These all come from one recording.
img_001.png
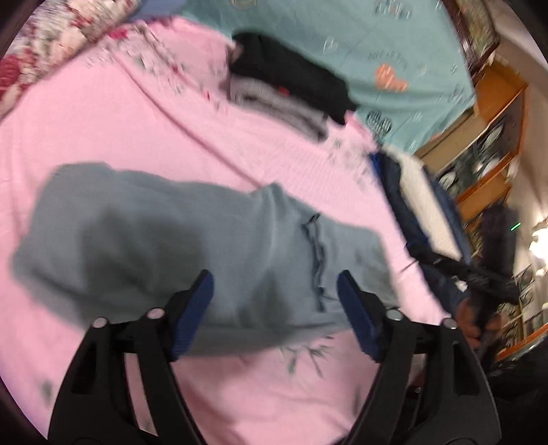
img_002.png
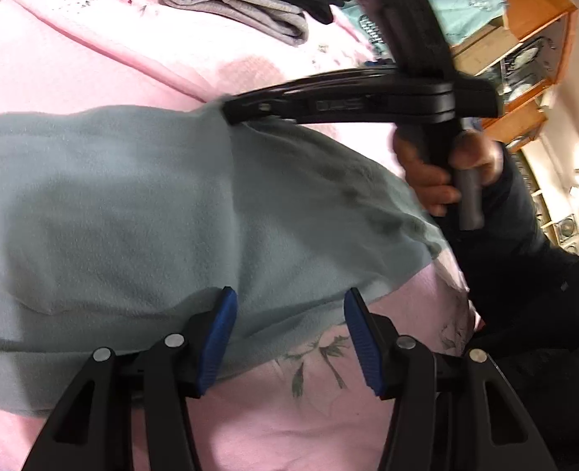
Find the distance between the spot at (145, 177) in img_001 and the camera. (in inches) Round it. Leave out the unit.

5

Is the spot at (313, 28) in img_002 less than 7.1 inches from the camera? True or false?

false

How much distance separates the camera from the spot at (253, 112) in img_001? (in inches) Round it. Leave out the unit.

13

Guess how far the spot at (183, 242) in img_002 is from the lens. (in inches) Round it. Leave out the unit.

5

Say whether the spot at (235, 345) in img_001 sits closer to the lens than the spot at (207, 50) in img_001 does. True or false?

true

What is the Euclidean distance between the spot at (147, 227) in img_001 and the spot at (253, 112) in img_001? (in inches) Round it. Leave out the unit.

11

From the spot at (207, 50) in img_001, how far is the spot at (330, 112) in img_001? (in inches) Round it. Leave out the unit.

12

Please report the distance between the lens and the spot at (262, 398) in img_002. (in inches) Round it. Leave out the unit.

4

